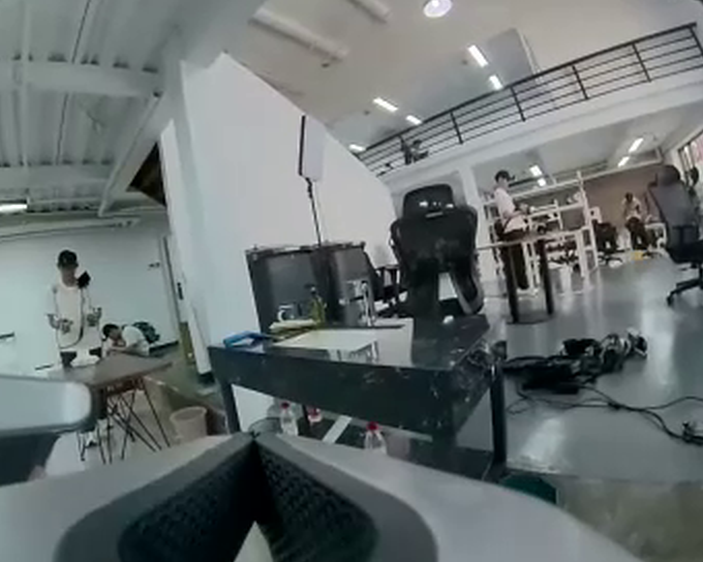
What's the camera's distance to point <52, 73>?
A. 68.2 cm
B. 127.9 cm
B

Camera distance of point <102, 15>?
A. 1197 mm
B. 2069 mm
A

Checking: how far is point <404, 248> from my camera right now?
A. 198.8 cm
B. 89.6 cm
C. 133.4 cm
A

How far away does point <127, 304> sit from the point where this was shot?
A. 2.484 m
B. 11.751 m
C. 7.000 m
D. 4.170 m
D

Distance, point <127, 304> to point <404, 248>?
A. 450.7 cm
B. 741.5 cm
A

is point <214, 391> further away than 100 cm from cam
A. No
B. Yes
B

